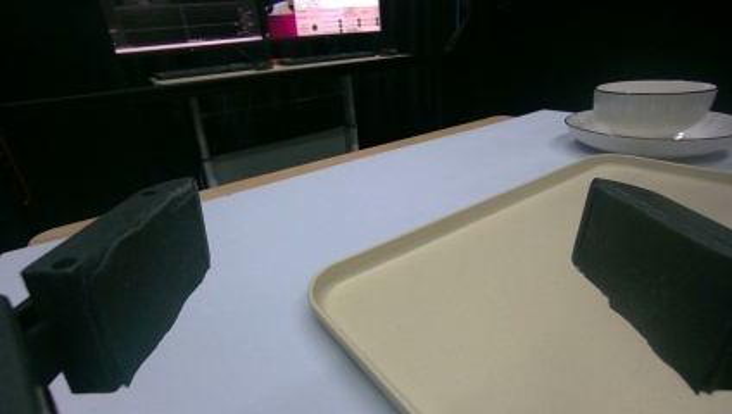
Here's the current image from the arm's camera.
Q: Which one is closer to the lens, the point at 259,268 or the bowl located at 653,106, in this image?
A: The point at 259,268 is closer.
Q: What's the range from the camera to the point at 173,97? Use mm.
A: That's 1056 mm.
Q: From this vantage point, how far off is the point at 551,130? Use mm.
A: Maybe 583 mm.
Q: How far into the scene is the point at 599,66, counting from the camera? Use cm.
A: 96.2 cm from the camera.
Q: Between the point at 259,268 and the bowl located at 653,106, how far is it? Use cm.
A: approx 47.1 cm
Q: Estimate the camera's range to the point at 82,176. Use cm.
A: Depth: 153.2 cm.
